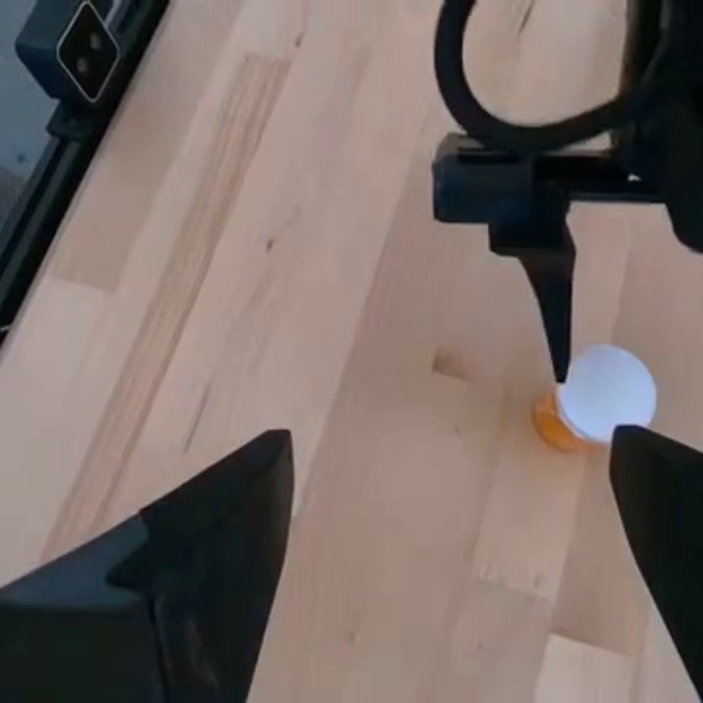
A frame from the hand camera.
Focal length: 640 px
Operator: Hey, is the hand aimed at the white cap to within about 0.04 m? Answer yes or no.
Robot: no
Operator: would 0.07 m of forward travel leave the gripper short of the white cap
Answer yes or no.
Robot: yes
